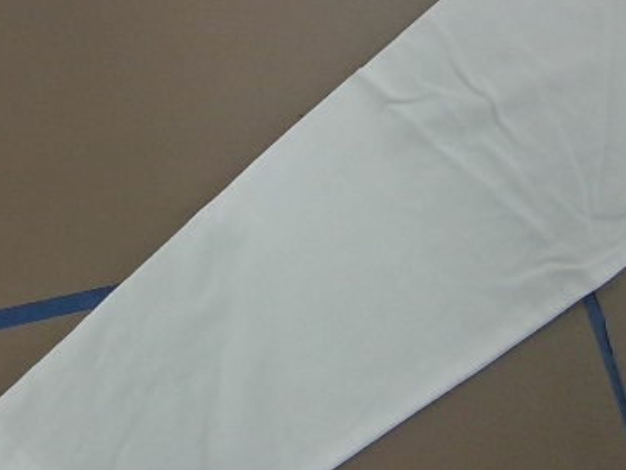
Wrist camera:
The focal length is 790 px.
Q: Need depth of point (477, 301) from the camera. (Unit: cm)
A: 45.8 centimetres.
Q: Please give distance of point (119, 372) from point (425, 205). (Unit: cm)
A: 19.6 centimetres.
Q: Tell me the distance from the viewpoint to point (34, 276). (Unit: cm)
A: 40.3 centimetres.
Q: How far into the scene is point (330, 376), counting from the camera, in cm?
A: 42.9 centimetres.
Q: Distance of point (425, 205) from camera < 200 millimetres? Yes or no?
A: No.
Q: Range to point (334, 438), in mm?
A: 423 millimetres.
